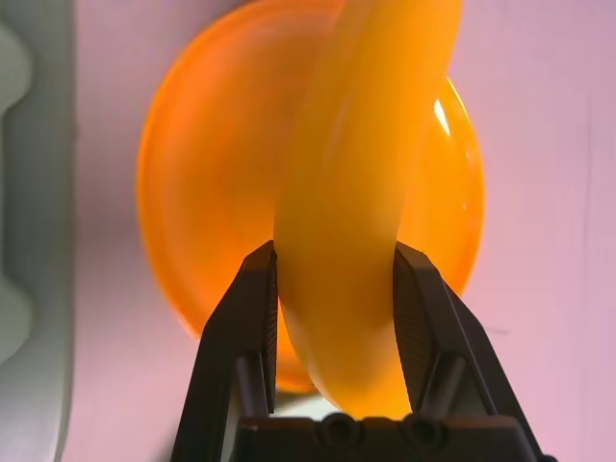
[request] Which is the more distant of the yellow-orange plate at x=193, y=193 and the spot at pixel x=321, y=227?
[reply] The yellow-orange plate at x=193, y=193 is the more distant one.
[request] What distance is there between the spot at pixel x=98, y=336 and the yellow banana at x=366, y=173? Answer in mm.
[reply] That's roughly 138 millimetres.
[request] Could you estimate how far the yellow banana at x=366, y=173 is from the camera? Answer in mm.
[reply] It's 102 millimetres away.
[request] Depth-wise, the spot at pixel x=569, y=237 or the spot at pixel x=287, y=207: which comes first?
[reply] It's the spot at pixel x=287, y=207.
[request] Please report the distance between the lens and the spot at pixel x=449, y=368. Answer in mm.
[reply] Depth: 80 millimetres.
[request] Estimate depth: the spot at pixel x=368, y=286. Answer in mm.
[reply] 113 millimetres from the camera.
